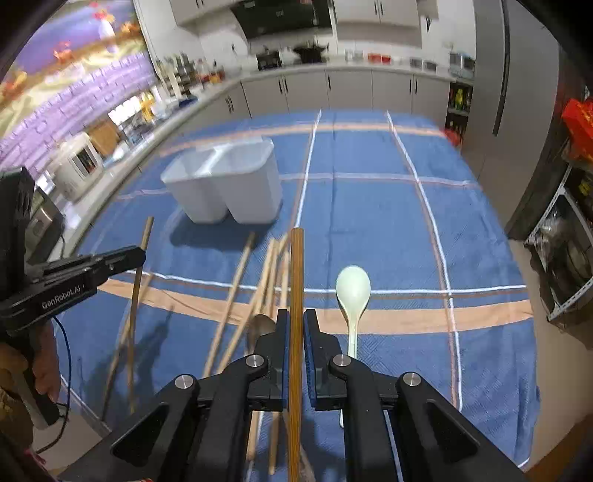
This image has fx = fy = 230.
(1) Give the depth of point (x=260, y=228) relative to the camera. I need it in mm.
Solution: Close to 300 mm.
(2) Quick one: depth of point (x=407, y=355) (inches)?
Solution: It's roughly 6.9 in from the lens.
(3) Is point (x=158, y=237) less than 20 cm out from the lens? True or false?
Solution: False
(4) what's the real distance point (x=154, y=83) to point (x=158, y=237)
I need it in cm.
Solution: Approximately 191.1 cm.
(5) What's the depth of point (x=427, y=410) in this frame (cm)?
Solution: Roughly 4.6 cm.
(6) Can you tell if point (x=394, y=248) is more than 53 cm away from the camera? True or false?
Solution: False
